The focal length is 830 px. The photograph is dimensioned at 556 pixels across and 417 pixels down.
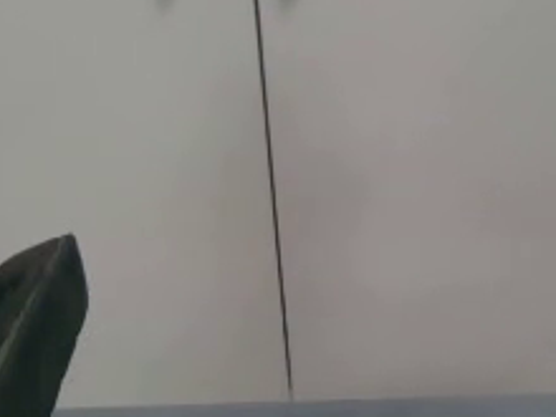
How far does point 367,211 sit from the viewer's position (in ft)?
2.273

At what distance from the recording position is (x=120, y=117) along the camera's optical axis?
64.5cm

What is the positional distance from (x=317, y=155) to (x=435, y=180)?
100 millimetres

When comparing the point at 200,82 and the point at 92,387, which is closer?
the point at 200,82

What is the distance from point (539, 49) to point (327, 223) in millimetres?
220

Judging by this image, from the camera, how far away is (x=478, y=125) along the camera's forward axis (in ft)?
2.111

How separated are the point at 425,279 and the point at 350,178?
131 millimetres

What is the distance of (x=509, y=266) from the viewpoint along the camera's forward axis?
0.726 meters

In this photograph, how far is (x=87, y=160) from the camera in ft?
2.184

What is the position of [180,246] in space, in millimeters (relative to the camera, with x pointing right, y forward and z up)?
(-85, 716, -34)

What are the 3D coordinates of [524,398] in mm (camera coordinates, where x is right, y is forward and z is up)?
(277, 904, -215)

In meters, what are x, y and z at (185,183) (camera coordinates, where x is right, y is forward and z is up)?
(-0.076, 0.678, 0.019)

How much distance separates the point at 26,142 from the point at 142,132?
0.090 metres

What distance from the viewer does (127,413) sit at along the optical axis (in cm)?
91.9

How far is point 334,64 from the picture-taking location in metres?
0.616

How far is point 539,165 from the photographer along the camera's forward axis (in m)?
0.664

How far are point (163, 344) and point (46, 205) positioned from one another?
0.180 metres

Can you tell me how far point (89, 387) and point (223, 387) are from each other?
0.133m

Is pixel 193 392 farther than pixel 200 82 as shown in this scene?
Yes

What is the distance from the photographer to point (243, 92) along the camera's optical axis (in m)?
0.631
